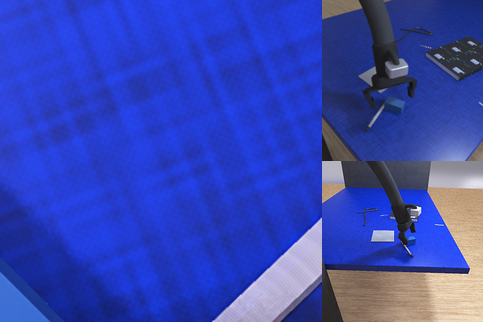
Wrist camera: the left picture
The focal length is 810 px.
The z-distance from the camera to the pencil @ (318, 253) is 14.0 centimetres.
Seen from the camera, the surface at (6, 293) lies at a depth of 11.3 centimetres.
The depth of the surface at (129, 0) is 14.5 centimetres.
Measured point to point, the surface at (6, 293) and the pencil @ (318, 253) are 5.4 centimetres apart.
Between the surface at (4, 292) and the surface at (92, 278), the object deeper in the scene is the surface at (92, 278).
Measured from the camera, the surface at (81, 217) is 14.1 centimetres away.
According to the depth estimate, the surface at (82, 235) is 14.1 centimetres from the camera.
